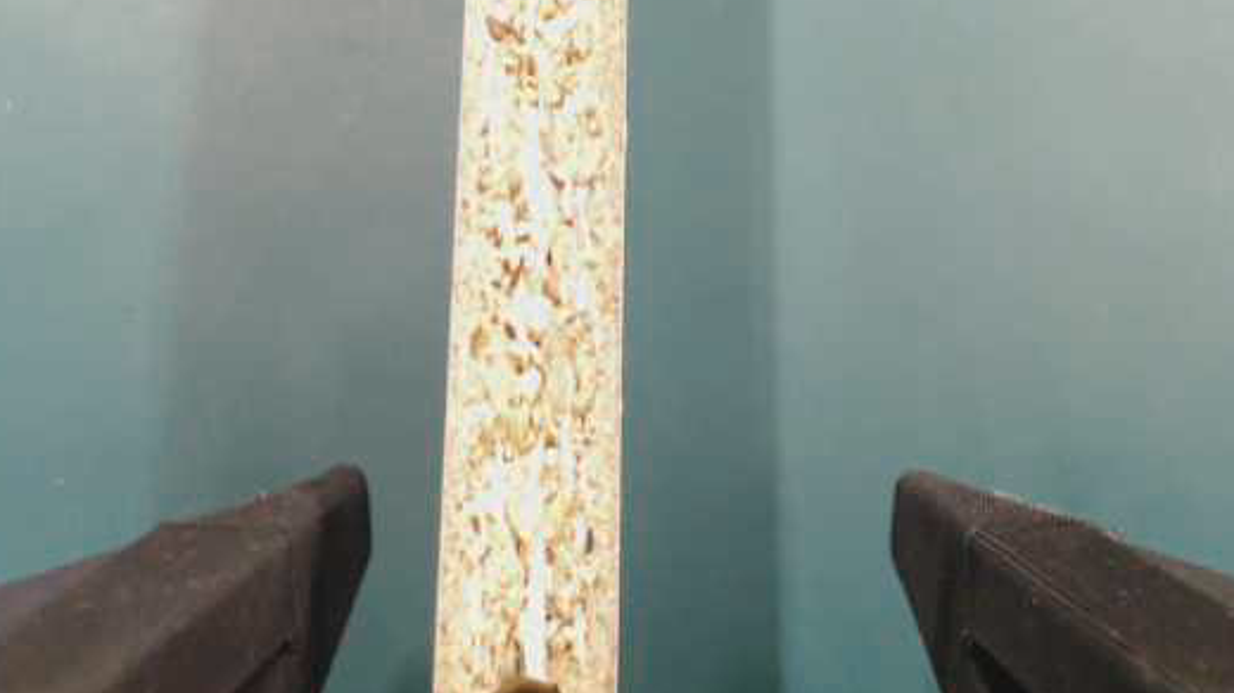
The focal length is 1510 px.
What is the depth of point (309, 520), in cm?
13.5
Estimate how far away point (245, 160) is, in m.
0.197
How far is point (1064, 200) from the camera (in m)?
0.196
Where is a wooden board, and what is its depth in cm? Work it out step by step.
Pixel: (537, 361)
Edge pixels: (447, 419), (620, 422)
Span in pixels = sqrt((620 - 447)^2 + (422 - 419)^2) = 173 px
Actual span ≈ 1.5 cm
Depth = focal length * actual span / span in pixels = 1510 * 1.5 / 173 = 13.1 cm
